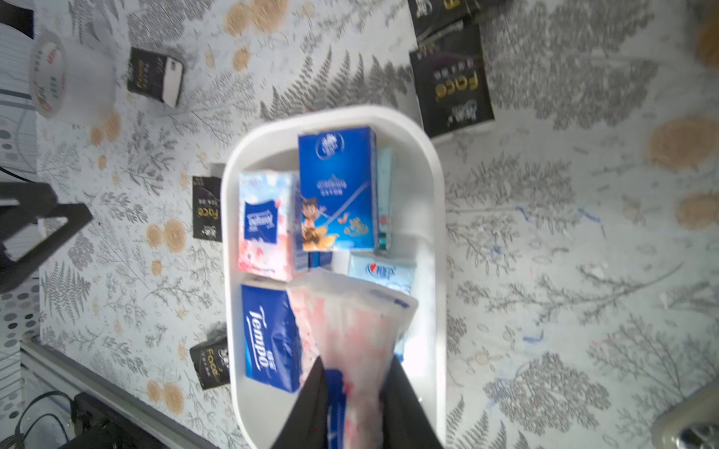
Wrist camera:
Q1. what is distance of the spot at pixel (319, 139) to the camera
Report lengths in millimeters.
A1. 165

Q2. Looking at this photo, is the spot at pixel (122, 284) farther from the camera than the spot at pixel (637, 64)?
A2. Yes

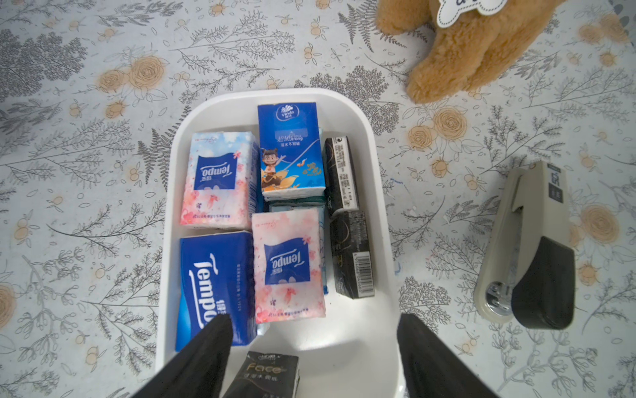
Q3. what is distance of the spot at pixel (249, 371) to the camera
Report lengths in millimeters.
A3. 167

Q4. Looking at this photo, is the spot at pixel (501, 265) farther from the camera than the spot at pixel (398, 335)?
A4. Yes

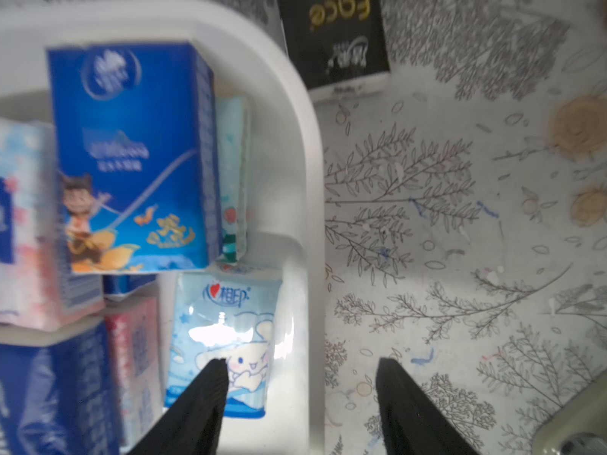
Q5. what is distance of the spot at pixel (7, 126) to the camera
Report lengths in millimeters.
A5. 91

